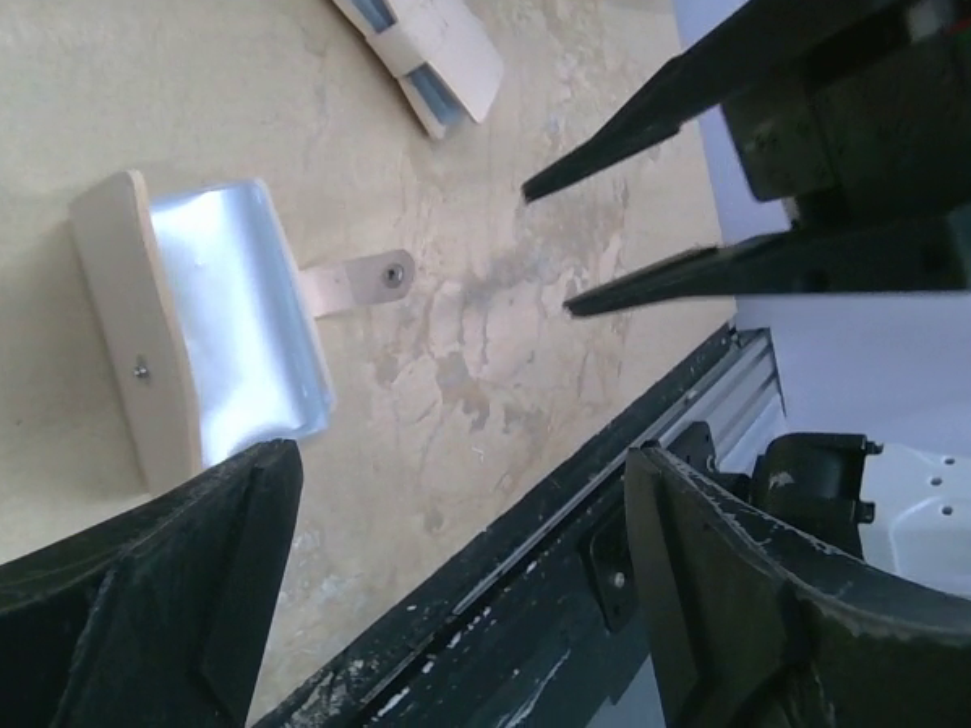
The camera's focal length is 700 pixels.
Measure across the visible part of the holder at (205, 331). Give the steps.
Physical size ≈ 12.8 cm
Edge pixels: (104, 343), (407, 254)
Apparent size = √((407 − 104)² + (343 − 254)²) = 316 px
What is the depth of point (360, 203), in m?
0.334
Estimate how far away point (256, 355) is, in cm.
25.3
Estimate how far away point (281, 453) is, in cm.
13.5
